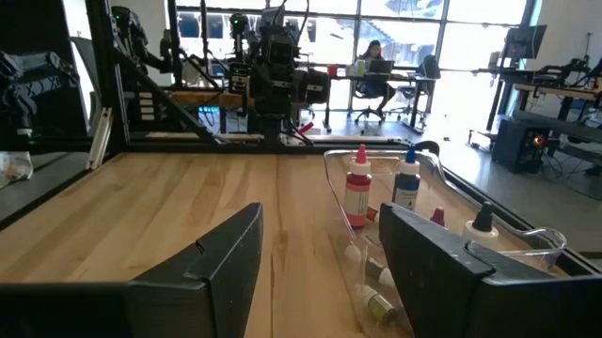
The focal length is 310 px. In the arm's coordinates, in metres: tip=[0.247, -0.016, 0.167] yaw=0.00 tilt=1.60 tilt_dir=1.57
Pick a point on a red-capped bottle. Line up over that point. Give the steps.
Red-capped bottle: at (357, 188)
Spot straight below the gripper: below the image
Error right in the image ≈ 0.069 m
Error up in the image ≈ 0.295 m
Image right, in the arm's axes = (cos(yaw), sin(yaw)) = (cos(0.00), sin(0.00)) = (1.000, 0.000)
Image up, in the arm's axes = (-sin(yaw), cos(yaw)) = (0.000, 1.000)
Move = error right · image right + error up · image up = 0.069 · (1.000, 0.000) + 0.295 · (0.000, 1.000) = (0.069, 0.295) m
New position = tip + move = (0.247, -0.016) + (0.069, 0.295) = (0.316, 0.279) m
Length of the move = √(0.069² + 0.295²) = 0.303 m
Lined up before moving (within 0.02 m)? 0.303 ≥ 0.02, so no
